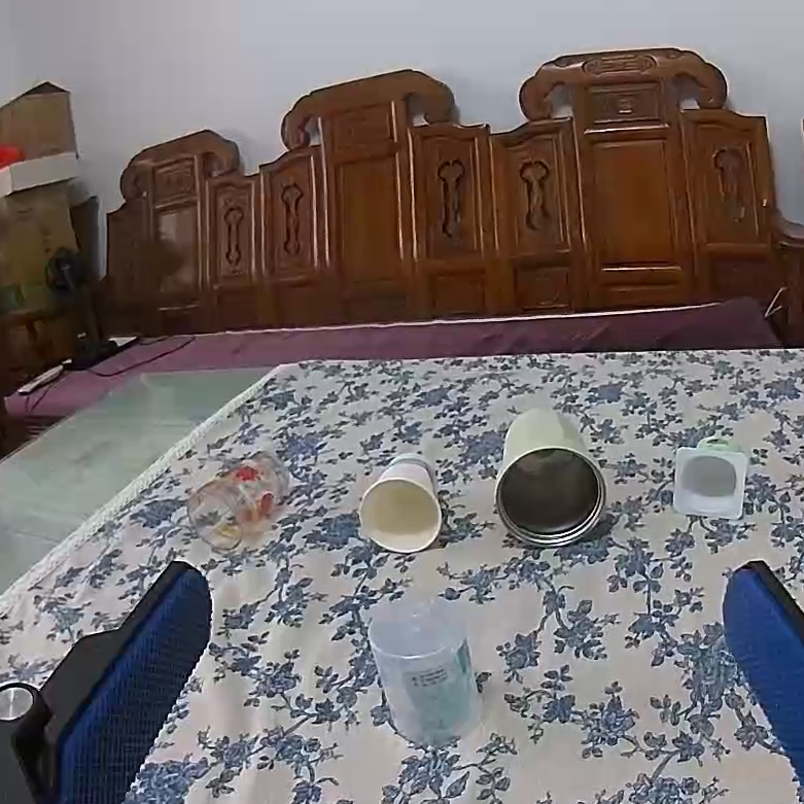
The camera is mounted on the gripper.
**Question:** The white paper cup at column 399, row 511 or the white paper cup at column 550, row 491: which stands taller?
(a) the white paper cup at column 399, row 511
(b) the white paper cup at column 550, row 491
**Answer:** b

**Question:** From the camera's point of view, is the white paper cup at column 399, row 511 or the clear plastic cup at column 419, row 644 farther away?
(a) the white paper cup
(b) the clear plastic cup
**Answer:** a

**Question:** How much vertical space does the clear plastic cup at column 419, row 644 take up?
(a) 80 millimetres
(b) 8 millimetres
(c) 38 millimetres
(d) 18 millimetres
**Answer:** a

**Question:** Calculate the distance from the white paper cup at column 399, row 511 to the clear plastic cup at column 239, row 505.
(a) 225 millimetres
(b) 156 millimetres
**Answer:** b

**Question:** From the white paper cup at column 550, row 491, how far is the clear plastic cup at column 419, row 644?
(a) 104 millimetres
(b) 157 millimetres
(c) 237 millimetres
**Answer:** c

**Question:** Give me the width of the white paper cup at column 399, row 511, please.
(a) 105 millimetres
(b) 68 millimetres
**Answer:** b

